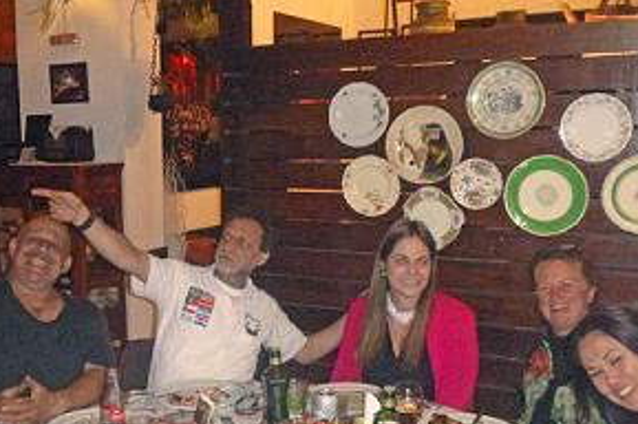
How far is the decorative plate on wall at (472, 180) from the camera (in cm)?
367.0
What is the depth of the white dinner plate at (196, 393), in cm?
256.0
